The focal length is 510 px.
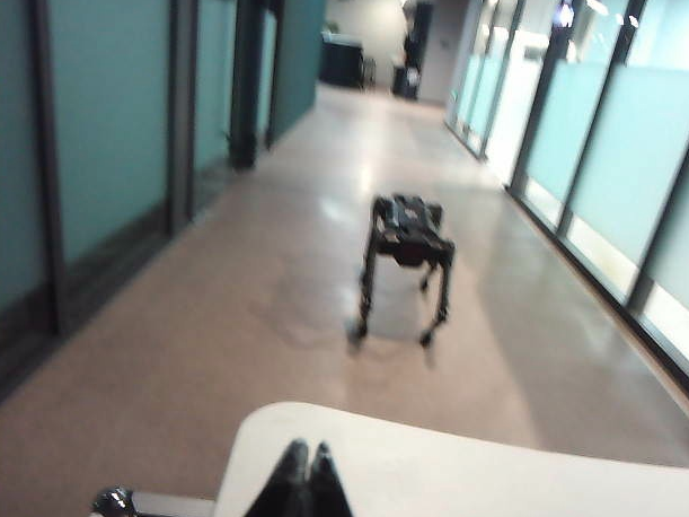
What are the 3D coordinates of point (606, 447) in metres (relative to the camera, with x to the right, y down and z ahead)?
(0.845, 0.610, 1.639)

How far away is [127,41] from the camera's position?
2004 mm

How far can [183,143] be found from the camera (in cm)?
269.6

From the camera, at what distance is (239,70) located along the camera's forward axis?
153.08 inches

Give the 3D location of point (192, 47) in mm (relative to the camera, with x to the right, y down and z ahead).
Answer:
(-767, -1062, 2623)

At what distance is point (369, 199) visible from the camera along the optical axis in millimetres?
3961

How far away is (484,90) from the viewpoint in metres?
5.915

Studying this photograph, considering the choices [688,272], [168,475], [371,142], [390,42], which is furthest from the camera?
[390,42]

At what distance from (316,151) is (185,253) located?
2.752 metres

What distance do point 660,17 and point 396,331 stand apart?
91.30 inches

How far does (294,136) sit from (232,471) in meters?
5.459

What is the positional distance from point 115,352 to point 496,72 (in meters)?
5.074

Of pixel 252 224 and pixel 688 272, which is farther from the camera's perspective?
pixel 252 224

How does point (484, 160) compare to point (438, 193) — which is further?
point (484, 160)

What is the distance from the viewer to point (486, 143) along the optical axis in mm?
5666

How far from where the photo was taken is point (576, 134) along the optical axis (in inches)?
142.82

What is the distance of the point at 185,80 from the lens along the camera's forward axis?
2.602 metres
